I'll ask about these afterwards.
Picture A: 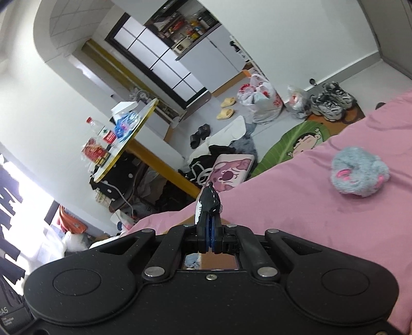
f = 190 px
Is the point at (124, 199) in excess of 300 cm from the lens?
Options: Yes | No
No
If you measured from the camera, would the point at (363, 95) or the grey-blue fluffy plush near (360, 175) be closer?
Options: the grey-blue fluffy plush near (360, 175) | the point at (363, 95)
the grey-blue fluffy plush near (360, 175)
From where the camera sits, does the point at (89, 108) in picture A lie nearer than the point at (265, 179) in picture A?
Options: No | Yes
No
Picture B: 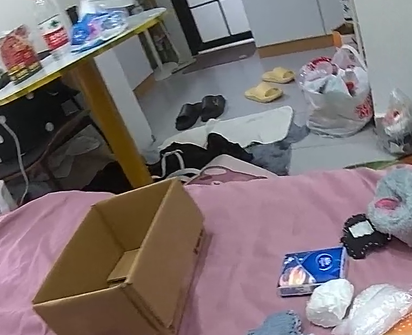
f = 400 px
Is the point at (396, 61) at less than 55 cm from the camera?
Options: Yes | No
No
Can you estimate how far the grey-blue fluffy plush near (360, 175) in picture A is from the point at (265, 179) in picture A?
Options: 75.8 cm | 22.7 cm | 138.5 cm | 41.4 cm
22.7 cm
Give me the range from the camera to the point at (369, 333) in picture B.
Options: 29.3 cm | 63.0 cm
29.3 cm
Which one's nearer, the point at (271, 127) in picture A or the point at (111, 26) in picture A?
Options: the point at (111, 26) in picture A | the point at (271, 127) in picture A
the point at (271, 127) in picture A
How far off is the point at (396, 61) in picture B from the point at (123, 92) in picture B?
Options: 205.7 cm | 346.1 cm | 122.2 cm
122.2 cm
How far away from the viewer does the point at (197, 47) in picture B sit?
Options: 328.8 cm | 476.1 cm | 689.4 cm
328.8 cm
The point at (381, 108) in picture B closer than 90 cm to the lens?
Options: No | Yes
No
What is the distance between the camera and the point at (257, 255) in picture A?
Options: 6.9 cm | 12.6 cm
6.9 cm
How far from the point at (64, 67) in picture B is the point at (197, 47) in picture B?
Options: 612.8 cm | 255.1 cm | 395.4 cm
255.1 cm
